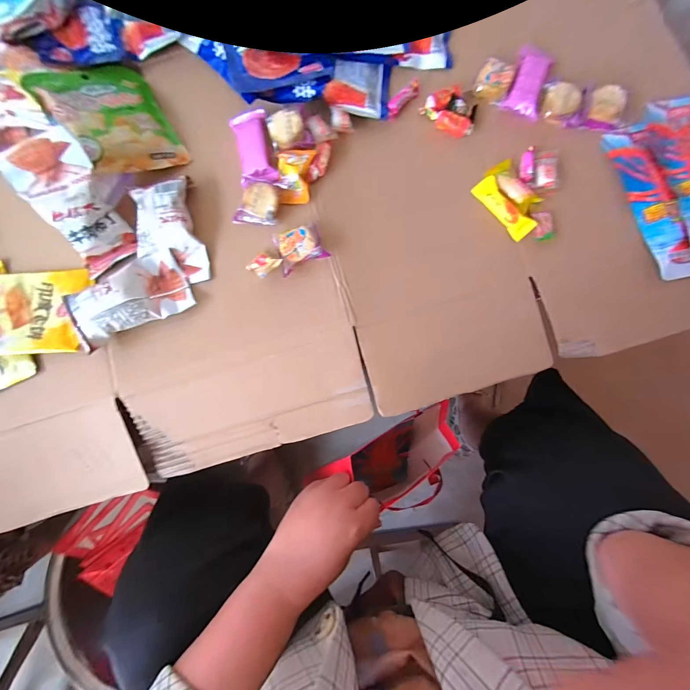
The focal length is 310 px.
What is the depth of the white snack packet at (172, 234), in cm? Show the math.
Endpoints: (163, 181), (192, 284)
Actual size ≈ 12.4 cm
Apparent size = √((192 - 163)² + (284 - 181)²) = 107 px
Depth = focal length · actual size / apparent size = 310 · 12.4 / 107 = 35.9 cm
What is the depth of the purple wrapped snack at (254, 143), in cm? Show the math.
Endpoints: (255, 109), (271, 184)
Actual size ≈ 9.4 cm
Apparent size = √((271 - 255)² + (184 - 109)²) = 77 px
Depth = focal length · actual size / apparent size = 310 · 9.4 / 77 = 37.8 cm
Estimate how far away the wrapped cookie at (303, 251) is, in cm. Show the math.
Endpoints: (282, 273), (328, 252)
Actual size ≈ 5.8 cm
Apparent size = √((328 - 282)² + (273 - 252)²) = 51 px
Depth = focal length · actual size / apparent size = 310 · 5.8 / 51 = 35.3 cm
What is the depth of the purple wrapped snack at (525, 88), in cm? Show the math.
Endpoints: (541, 51), (516, 115)
Actual size ≈ 8.6 cm
Apparent size = √((541 - 516)² + (115 - 51)²) = 69 px
Depth = focal length · actual size / apparent size = 310 · 8.6 / 69 = 38.6 cm
